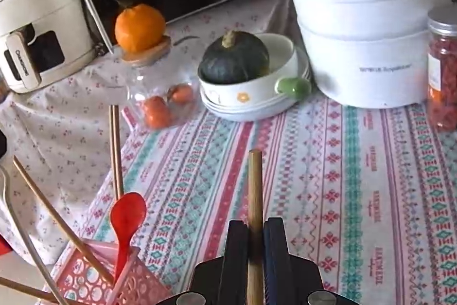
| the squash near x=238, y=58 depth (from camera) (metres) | 0.504 |
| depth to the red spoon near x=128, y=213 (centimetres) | 24.5 |
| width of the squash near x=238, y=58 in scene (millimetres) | 98 |
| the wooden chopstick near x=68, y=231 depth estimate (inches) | 11.4 |
